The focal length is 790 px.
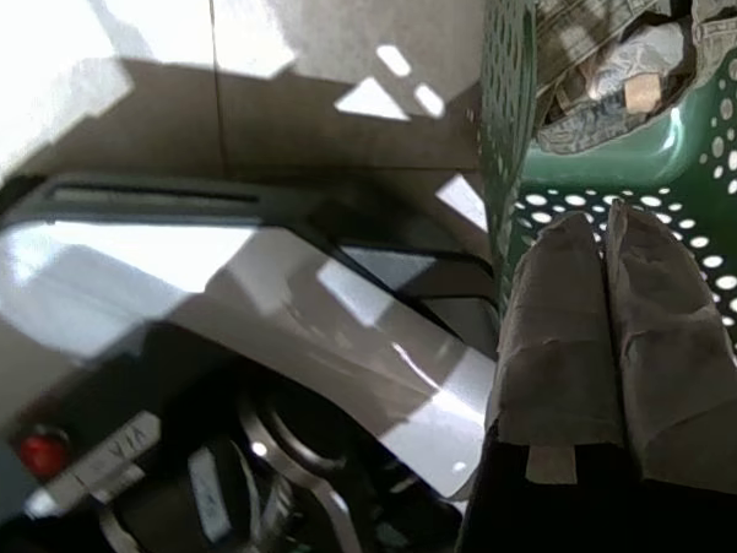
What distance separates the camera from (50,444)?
57.2 centimetres

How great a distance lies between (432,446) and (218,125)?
0.342 metres

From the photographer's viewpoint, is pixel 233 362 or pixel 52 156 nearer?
pixel 233 362

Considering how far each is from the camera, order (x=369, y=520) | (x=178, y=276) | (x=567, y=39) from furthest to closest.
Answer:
(x=369, y=520) → (x=567, y=39) → (x=178, y=276)

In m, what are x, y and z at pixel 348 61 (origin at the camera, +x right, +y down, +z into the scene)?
(-0.015, -0.186, 0.703)

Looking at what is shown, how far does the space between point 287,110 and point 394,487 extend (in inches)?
13.32

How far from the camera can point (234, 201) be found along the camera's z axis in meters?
0.545

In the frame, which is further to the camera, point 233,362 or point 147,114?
point 147,114

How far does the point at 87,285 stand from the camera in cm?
52.0

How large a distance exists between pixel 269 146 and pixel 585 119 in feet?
0.925

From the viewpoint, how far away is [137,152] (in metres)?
0.743

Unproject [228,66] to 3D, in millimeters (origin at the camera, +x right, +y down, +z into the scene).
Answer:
(-115, -178, 706)

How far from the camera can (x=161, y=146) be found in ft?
2.430

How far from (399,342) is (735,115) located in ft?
1.210

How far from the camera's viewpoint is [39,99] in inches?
28.45

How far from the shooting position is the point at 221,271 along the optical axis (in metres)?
0.523

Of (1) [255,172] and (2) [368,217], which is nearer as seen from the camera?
(2) [368,217]

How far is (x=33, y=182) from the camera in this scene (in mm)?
753

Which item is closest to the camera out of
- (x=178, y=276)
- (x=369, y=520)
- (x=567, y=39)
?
(x=178, y=276)

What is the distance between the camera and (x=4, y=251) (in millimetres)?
506

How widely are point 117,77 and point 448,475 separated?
426 mm

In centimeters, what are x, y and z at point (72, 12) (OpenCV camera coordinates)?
(-23.1, -21.1, 68.8)

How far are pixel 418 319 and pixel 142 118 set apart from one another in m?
0.327
